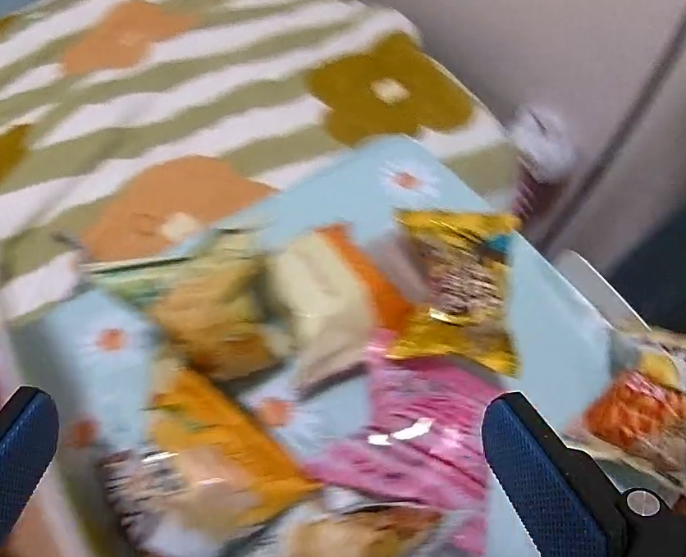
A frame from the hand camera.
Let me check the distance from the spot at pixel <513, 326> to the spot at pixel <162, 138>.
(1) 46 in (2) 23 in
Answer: 2
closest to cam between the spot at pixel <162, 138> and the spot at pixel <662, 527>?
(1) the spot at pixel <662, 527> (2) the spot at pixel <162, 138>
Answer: 1
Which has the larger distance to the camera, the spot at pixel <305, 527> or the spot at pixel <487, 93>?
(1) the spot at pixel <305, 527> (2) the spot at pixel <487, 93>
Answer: 2
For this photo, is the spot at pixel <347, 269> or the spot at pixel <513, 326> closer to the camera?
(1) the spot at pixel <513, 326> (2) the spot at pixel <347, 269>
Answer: 2
